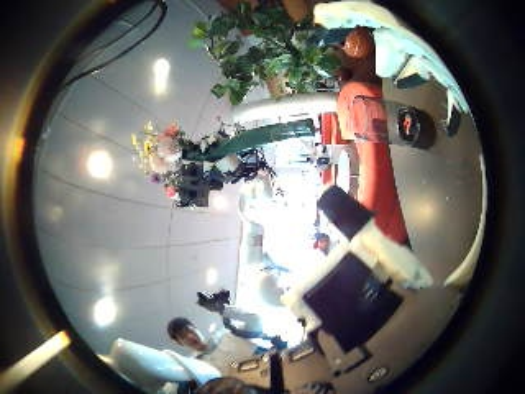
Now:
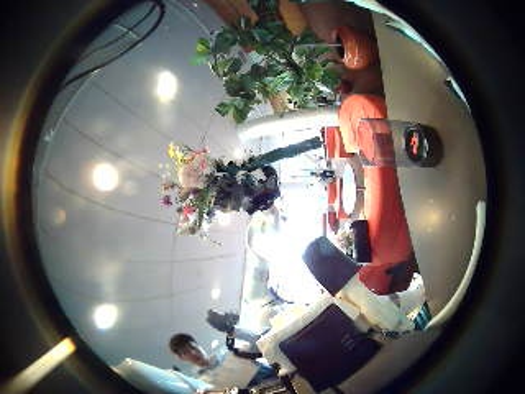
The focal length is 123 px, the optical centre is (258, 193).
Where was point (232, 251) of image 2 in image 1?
[226, 235]
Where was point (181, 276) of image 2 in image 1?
[177, 261]
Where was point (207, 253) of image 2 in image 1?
[202, 237]
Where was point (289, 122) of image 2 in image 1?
[286, 106]
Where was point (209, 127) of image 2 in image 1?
[204, 110]
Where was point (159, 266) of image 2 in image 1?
[156, 251]
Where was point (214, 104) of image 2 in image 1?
[210, 86]
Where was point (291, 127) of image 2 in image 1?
[288, 111]
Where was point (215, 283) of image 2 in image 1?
[211, 268]
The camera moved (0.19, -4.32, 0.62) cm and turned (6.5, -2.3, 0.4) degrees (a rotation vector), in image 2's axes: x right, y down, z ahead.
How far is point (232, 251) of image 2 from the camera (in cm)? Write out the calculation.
In image 1: (226, 235)
Lens distortion: small
Without the rotation = (226, 235) rotated by (-6.5, 2.3, -0.4) degrees = (230, 251)
Shift in x = 230 - 232 = -2 px, too small to triangulate
Depth ≈ 260.5 cm
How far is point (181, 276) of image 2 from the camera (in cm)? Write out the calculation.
In image 1: (177, 261)
Lens distortion: too large to triangulate
Depth ≈ 144.7 cm
